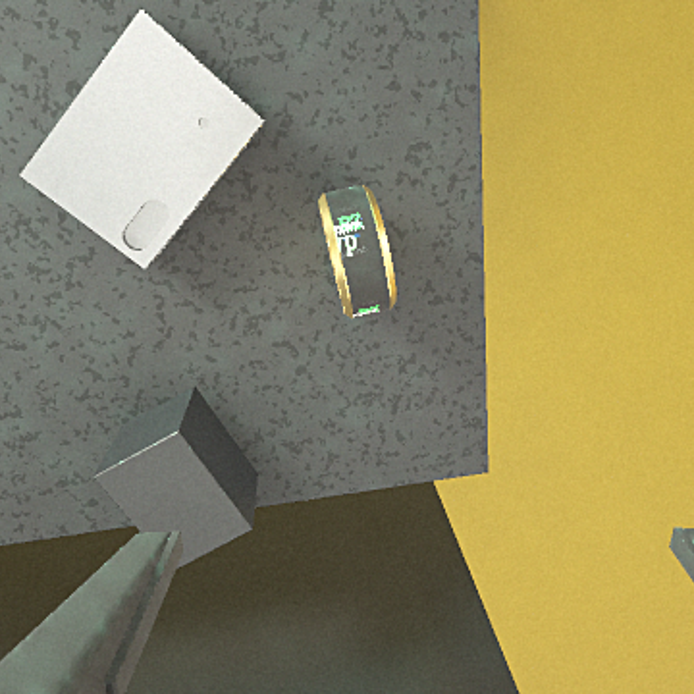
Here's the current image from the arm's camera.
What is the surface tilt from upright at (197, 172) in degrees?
90
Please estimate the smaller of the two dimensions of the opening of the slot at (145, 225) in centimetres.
1.8
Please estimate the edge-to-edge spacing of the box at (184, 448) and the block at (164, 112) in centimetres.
10.0
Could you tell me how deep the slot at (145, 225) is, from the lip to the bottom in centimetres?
0.6
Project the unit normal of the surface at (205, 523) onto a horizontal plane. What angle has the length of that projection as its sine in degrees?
0
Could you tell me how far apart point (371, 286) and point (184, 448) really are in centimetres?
16.6
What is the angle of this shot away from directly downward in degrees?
21
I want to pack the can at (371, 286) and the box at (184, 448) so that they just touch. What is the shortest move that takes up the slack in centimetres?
13.3
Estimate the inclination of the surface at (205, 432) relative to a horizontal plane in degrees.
90
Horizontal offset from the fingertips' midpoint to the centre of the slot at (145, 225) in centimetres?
11.8
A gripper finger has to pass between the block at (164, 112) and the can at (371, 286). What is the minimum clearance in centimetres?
5.7
